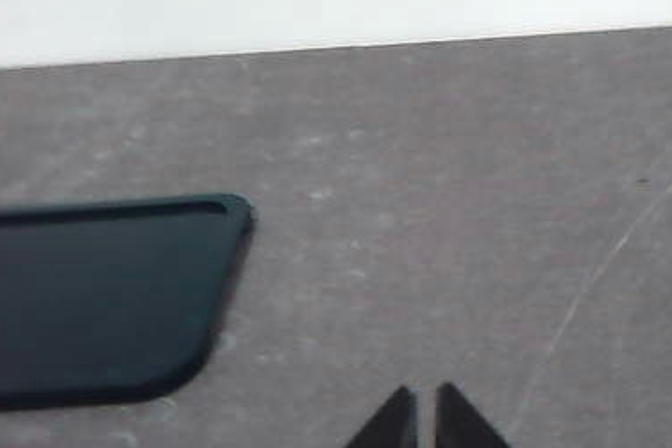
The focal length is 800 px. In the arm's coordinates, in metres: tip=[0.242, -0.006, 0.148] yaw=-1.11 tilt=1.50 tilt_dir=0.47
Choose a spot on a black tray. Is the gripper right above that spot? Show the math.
Black tray: pixel (16, 302)
Spot straight below the gripper: below the image
Offset right in the image ~ -0.208 m
Offset up in the image ~ 0.235 m
Image right, in the arm's axes = (cos(yaw), sin(yaw)) = (cos(-1.11), sin(-1.11)) = (0.445, -0.896)
Image up, in the arm's axes = (-sin(yaw), cos(yaw)) = (0.896, 0.445)
Move = offset right * image right + offset up * image up = -0.208 * (0.445, -0.896) + 0.235 * (0.896, 0.445) = (0.118, 0.291) m
Target = tip + move = (0.242, -0.006) + (0.118, 0.291) = (0.360, 0.285) m
Length of the move = sqrt(0.118**2 + 0.291**2) = 0.314 m
Lined up (within 0.02 m)? 0.314 >= 0.02, so no
